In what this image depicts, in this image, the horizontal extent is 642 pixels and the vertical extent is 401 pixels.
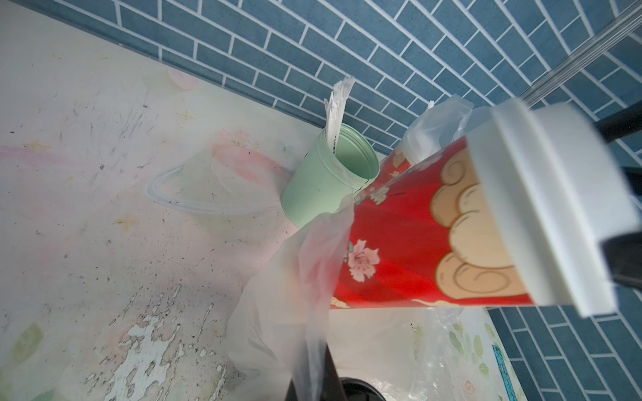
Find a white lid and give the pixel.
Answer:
(540, 207)

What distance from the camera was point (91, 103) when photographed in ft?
1.090

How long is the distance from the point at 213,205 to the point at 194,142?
119mm

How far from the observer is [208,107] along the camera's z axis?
17.26 inches

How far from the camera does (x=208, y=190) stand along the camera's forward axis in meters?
0.363

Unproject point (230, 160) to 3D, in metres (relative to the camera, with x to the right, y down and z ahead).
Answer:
(-0.152, -0.094, 0.413)

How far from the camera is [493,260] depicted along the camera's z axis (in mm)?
64

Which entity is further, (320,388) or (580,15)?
(580,15)

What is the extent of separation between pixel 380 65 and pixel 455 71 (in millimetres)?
196

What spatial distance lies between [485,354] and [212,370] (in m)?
0.618

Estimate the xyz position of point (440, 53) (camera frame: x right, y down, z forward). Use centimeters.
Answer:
(29.1, -34.8, 51.6)

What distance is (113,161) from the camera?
0.313 meters

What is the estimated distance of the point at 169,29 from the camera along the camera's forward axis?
0.408 metres

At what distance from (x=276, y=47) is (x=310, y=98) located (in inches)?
5.56

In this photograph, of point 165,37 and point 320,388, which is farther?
point 165,37

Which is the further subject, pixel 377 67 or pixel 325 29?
pixel 377 67

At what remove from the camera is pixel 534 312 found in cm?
59.1

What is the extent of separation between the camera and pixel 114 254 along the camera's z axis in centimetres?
26.7
